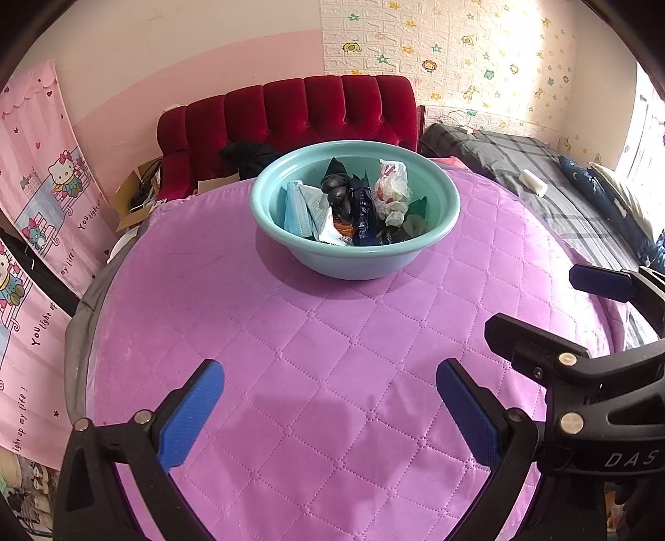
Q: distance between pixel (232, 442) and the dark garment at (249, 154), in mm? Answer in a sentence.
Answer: The real-world distance between pixel (232, 442) and the dark garment at (249, 154) is approximately 1003 millimetres.
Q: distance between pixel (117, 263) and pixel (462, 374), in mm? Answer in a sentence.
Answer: The real-world distance between pixel (117, 263) and pixel (462, 374) is approximately 536 millimetres.
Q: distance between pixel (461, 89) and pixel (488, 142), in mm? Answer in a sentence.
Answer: The real-world distance between pixel (461, 89) and pixel (488, 142) is approximately 384 millimetres.
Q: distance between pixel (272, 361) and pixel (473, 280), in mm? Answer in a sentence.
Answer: The real-world distance between pixel (272, 361) and pixel (473, 280) is approximately 283 millimetres.
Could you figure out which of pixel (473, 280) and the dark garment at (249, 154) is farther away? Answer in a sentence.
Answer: Checking pixel (473, 280) against the dark garment at (249, 154), the farther from the camera turns out to be the dark garment at (249, 154).
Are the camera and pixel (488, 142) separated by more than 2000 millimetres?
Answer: No.
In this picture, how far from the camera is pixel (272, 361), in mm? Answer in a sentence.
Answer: The photo places pixel (272, 361) at a depth of 272 millimetres.
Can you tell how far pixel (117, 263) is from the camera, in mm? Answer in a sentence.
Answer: Pixel (117, 263) lies at roughly 362 millimetres from the camera.
